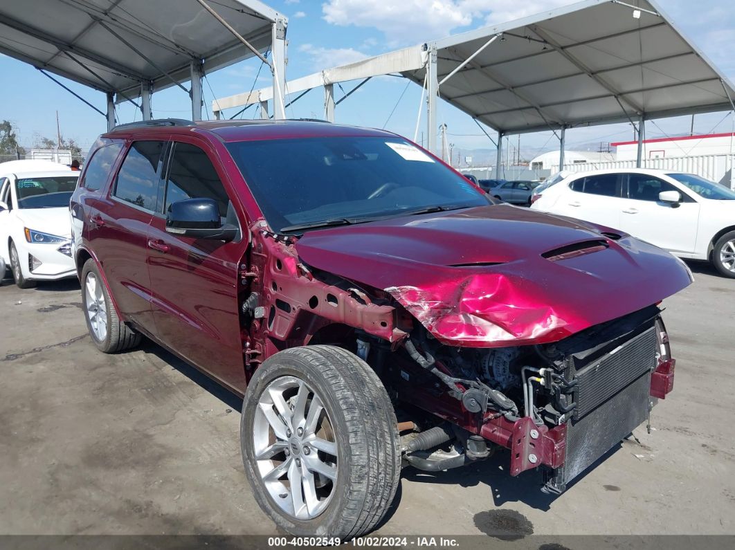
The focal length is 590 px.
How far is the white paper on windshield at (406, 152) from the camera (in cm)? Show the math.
Edge pixels: (385, 142), (433, 162)
Actual size ≈ 36.7 cm
Apparent size = √((433 − 385)² + (162 − 142)²) = 52 px
Distance from the camera = focal length × actual size / apparent size = 590 × 36.7 / 52 = 416.4 cm
